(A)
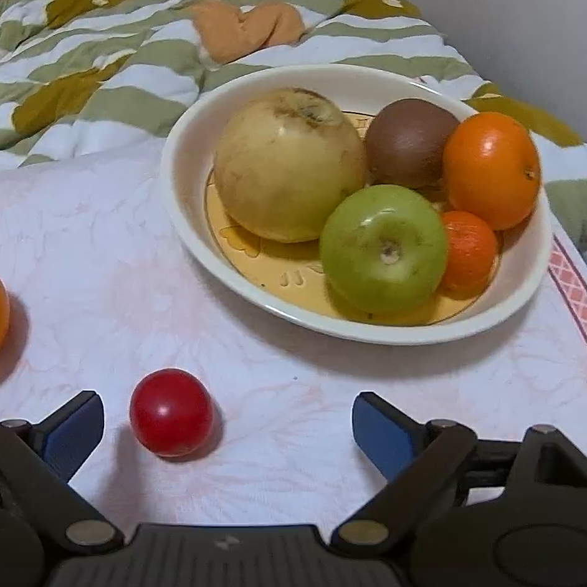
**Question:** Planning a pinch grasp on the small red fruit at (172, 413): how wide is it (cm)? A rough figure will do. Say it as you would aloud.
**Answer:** three centimetres

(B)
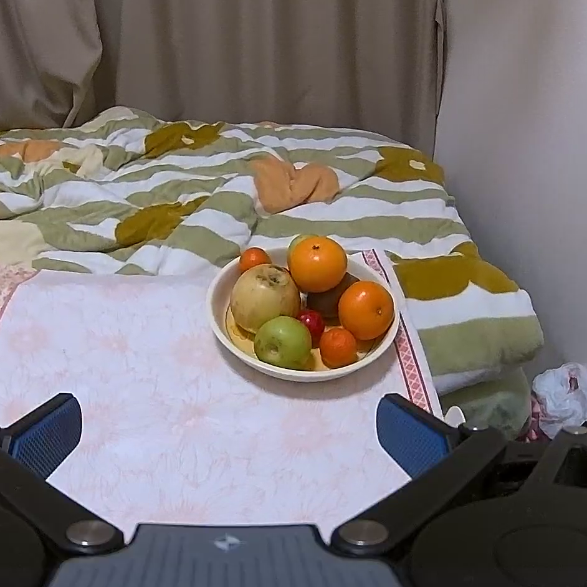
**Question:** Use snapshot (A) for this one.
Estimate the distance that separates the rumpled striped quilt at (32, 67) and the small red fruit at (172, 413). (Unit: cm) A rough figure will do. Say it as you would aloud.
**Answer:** seventy-nine centimetres

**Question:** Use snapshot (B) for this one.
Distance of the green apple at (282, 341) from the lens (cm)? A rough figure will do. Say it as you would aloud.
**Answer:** forty-one centimetres

